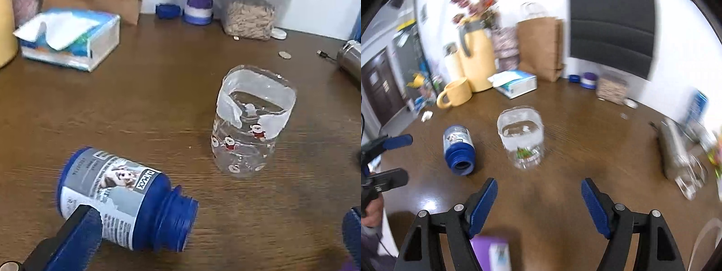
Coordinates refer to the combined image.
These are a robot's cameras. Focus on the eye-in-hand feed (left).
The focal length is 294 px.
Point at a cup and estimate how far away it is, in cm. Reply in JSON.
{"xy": [252, 120], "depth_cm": 23.5}
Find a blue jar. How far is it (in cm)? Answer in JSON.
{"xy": [123, 196], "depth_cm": 17.8}
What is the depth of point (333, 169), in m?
0.323
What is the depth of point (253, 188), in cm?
28.2
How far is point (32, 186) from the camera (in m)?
0.229
